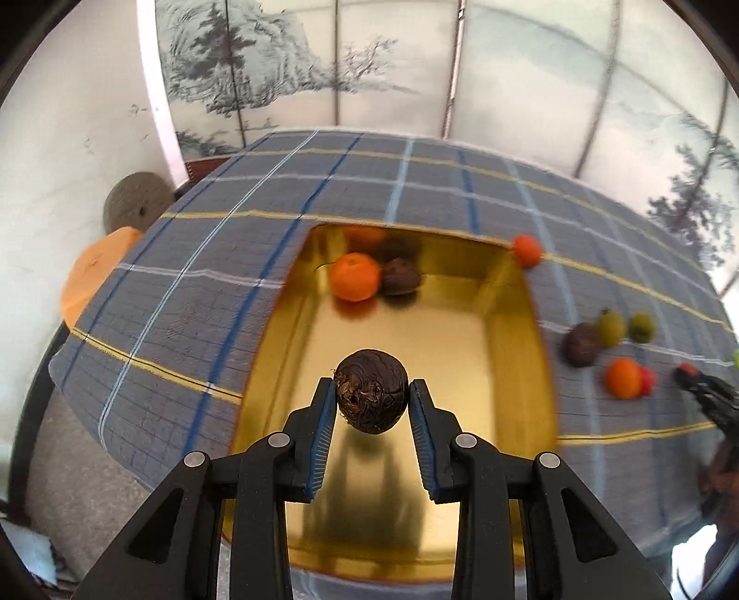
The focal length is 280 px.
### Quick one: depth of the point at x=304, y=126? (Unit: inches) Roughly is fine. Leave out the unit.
40

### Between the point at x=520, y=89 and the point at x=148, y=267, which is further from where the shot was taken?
point at x=520, y=89

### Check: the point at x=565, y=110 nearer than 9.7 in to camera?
No.

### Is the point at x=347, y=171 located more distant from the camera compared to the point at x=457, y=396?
Yes.

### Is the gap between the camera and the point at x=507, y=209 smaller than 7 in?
No.

